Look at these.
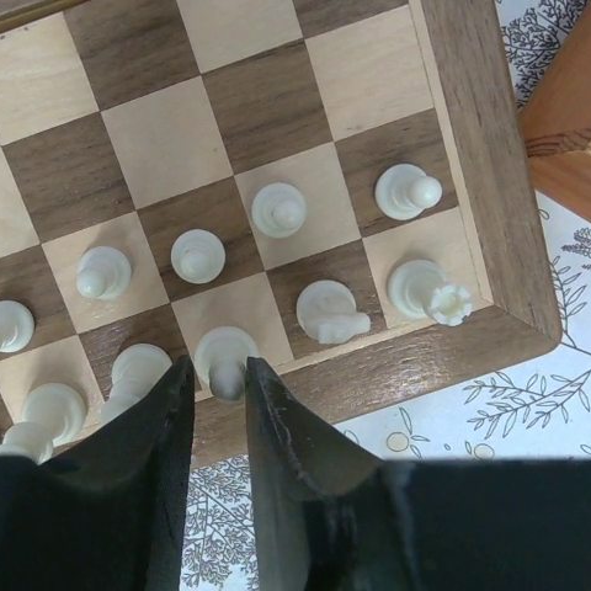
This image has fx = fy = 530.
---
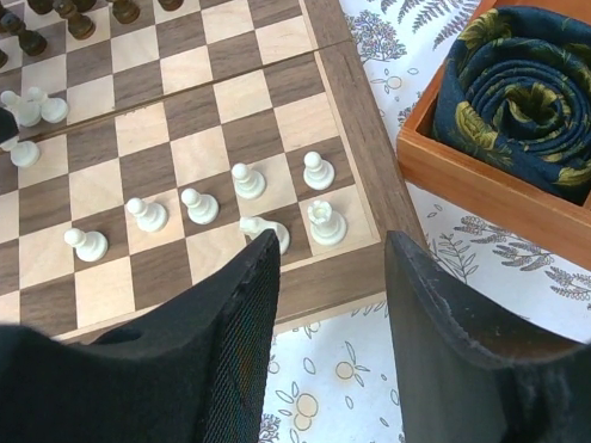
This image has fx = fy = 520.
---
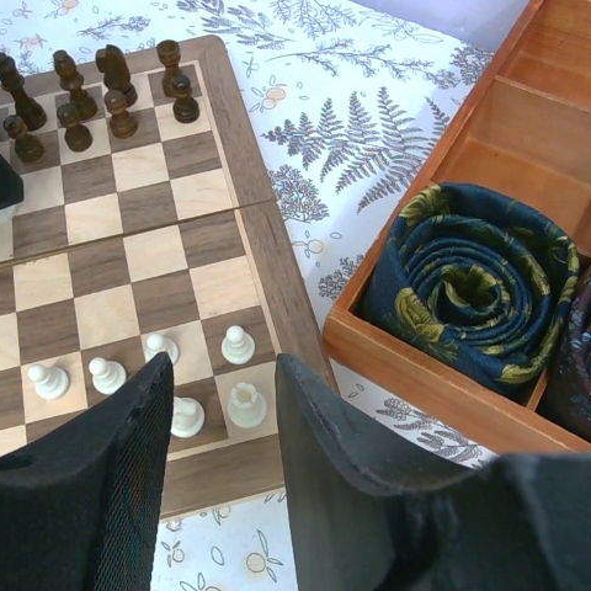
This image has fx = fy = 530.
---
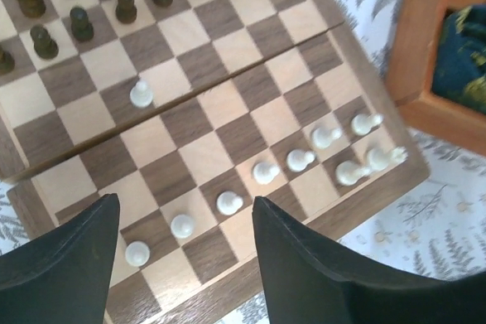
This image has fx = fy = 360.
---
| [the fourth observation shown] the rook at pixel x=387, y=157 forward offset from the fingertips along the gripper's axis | 93 mm. |
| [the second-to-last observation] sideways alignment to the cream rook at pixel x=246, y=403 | Right: 9 mm. |
